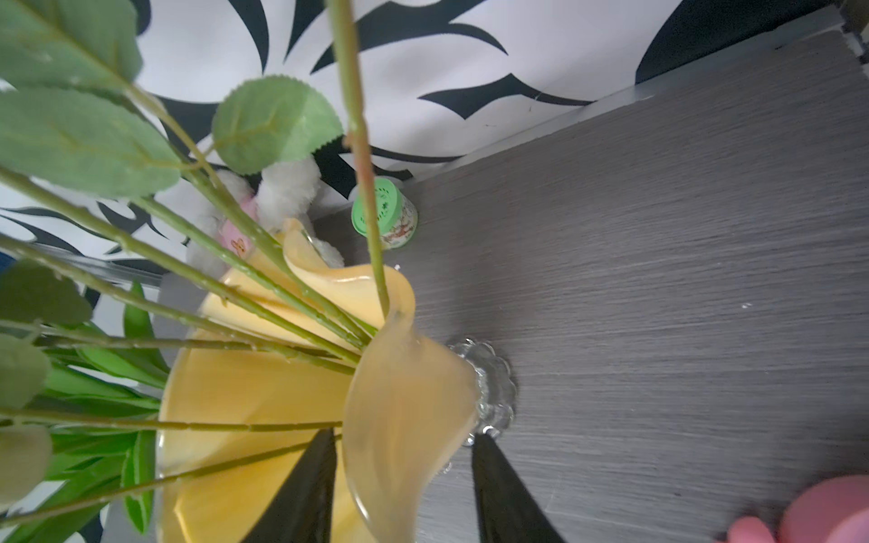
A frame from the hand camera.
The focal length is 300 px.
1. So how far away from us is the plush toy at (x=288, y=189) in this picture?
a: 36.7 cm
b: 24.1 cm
a
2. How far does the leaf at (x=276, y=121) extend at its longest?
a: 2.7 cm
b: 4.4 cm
b
